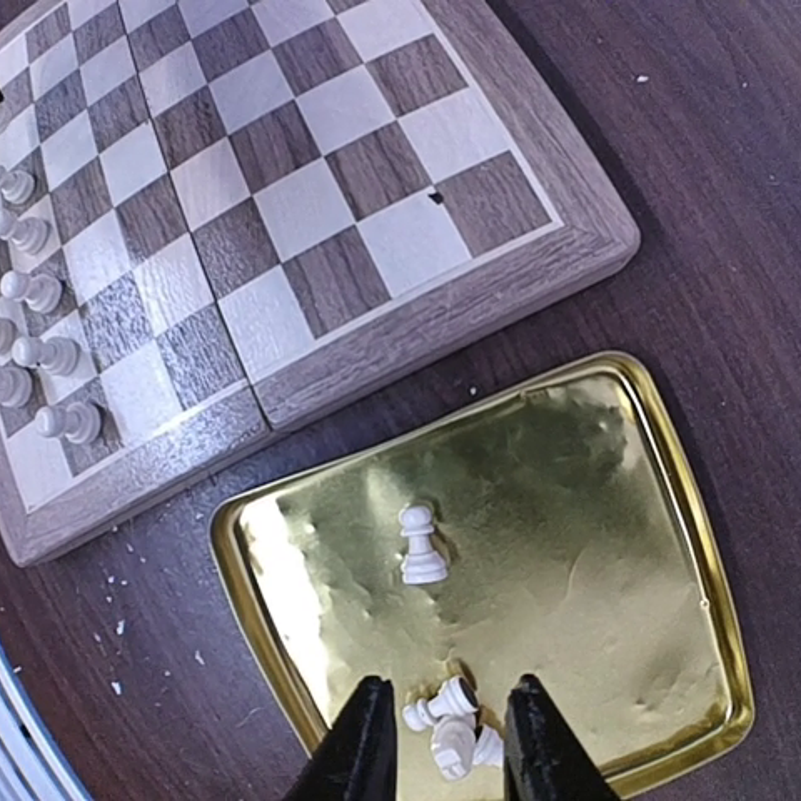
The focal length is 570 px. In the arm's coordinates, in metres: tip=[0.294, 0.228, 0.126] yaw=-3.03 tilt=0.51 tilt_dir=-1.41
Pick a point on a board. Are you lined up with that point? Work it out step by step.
Board: pixel (296, 196)
Where the gripper would land: (457, 572)
Offset right in the picture ≈ -0.054 m
Offset up in the picture ≈ 0.136 m
Picture right, in the arm's axes = (cos(yaw), sin(yaw)) = (cos(-3.03), sin(-3.03)) = (-0.994, -0.111)
Picture up, in the arm's axes = (-sin(yaw), cos(yaw)) = (0.111, -0.994)
Move = offset right × picture right + offset up × picture up = -0.054 × (-0.994, -0.111) + 0.136 × (0.111, -0.994) = (0.069, -0.129) m
Target = tip + move = (0.294, 0.228) + (0.069, -0.129) = (0.363, 0.099) m
Length of the move = √(0.069² + (-0.129)²) = 0.146 m
Lined up (within 0.02 m)? 0.146 ≥ 0.02, so no
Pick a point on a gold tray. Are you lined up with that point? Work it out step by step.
Gold tray: pixel (586, 584)
Where the gripper would land: (457, 572)
Offset right in the picture ≈ 0.050 m
Offset up in the picture ≈ -0.007 m
Picture right, in the arm's axes = (cos(yaw), sin(yaw)) = (cos(-3.03), sin(-3.03)) = (-0.994, -0.111)
Picture up, in the arm's axes = (-sin(yaw), cos(yaw)) = (0.111, -0.994)
Move = offset right × picture right + offset up × picture up = 0.050 × (-0.994, -0.111) + (-0.007) × (0.111, -0.994) = (-0.050, 0.001) m
Target = tip + move = (0.294, 0.228) + (-0.050, 0.001) = (0.244, 0.229) m
Length of the move = √((-0.050)² + 0.001²) = 0.050 m
Lined up (within 0.02 m)? 0.050 ≥ 0.02, so no
